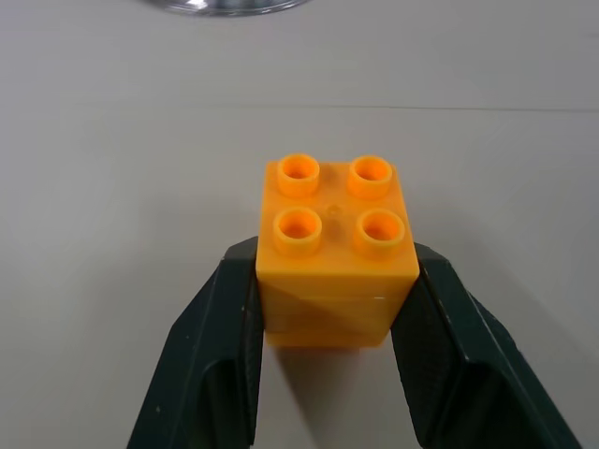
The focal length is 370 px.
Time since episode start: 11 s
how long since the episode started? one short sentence It's been 11 s since the episode started.
Could you estimate how far point (330,340) is from the camera? (Unit: mm) Tell me briefly. The distance from the camera to point (330,340) is 88 millimeters.
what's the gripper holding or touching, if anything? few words an orange studded toy block
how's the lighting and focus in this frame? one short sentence Lighting is soft and a bit dim, with the foreground fairly sharp and the background slightly blurred.
Please compare the orange-yellow cube at (334,244) and point (523,289) and say which is nearer to the camera. Use a full sentence. Of point (523,289) and the orange-yellow cube at (334,244), the one nearer the lens is the orange-yellow cube at (334,244).
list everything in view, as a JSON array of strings ["orange toy block with four studs", "two black gripper fingers", "pale grey surface", "shiny curved object at top edge"]
If I'm looking through this camera, how far away is point (162,380)? (Unit: mm) Tell me briefly. From the lens, point (162,380) is about 57 millimeters away.
